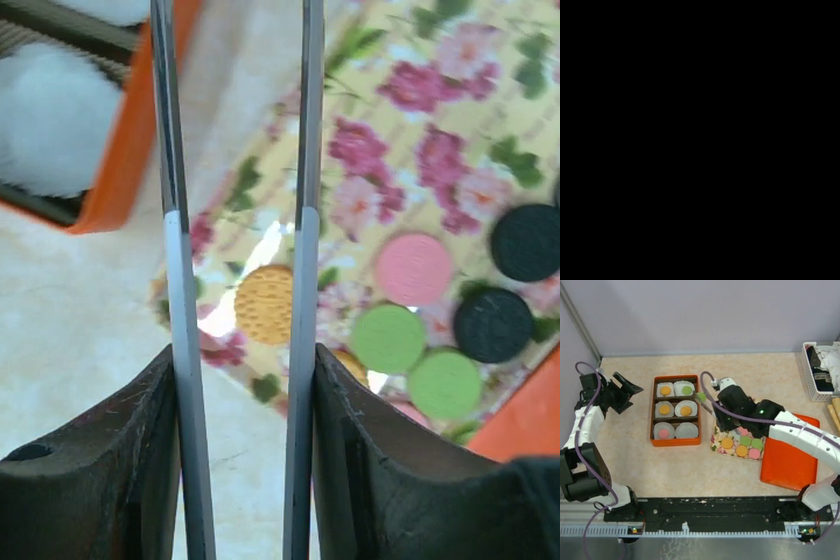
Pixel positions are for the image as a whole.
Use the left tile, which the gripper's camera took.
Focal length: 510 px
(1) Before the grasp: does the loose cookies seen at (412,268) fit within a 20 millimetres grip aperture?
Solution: nope
